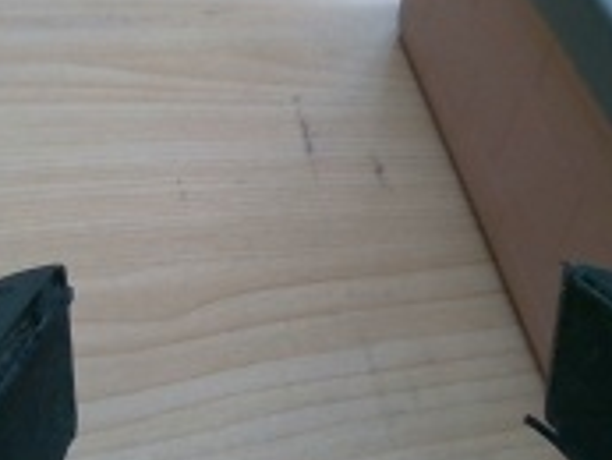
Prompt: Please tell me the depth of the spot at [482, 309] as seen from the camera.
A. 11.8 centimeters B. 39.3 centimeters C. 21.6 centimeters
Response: C.

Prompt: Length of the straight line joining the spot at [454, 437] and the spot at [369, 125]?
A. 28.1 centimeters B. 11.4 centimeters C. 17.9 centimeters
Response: B.

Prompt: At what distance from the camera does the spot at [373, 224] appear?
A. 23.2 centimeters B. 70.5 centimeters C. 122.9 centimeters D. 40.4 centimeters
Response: A.

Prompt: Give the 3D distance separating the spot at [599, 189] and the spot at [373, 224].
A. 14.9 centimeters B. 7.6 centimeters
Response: B.

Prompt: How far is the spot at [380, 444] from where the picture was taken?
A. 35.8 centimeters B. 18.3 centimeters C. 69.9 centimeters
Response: B.

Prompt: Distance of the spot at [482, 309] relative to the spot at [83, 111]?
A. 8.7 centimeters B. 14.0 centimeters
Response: B.

